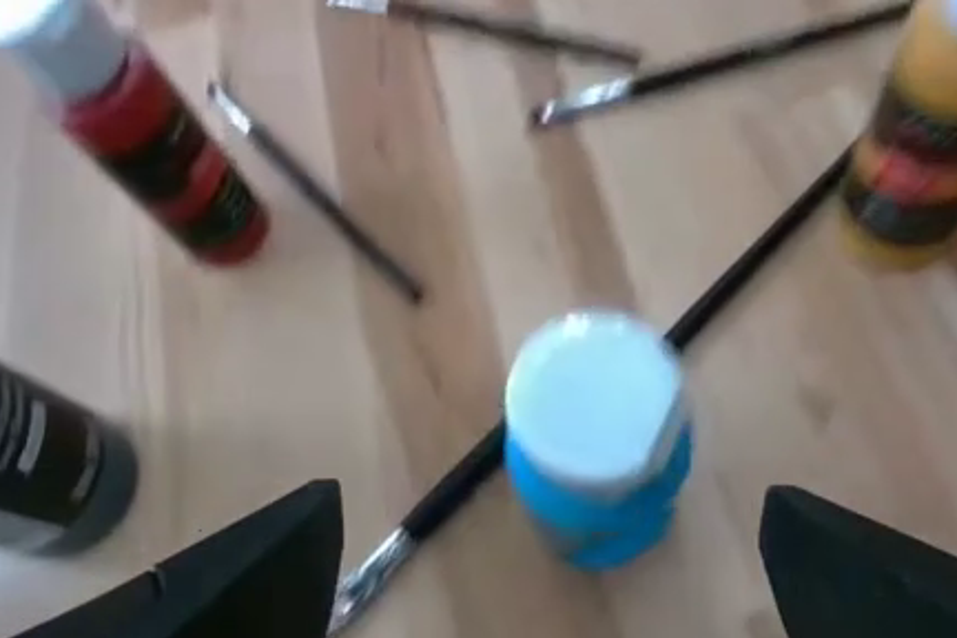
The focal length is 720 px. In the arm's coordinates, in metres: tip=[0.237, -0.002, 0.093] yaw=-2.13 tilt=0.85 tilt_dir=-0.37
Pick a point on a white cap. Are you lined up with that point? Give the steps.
White cap: pixel (58, 34)
Spot straight below the gripper: (604, 633)
Gap right in the picture ≈ -0.113 m
Gap up in the picture ≈ 0.126 m
Picture right, in the arm's axes = (cos(yaw), sin(yaw)) = (cos(-2.13), sin(-2.13)) = (-0.531, -0.848)
Picture up, in the arm's axes = (-sin(yaw), cos(yaw)) = (0.848, -0.531)
Move = gap right × picture right + gap up × picture up = -0.113 × (-0.531, -0.848) + 0.126 × (0.848, -0.531) = (0.167, 0.029) m
Target = tip + move = (0.237, -0.002) + (0.167, 0.029) = (0.404, 0.027) m
Distance to move = √(0.167² + 0.029²) = 0.169 m
Lined up (within 0.02 m)? 0.169 ≥ 0.02, so no
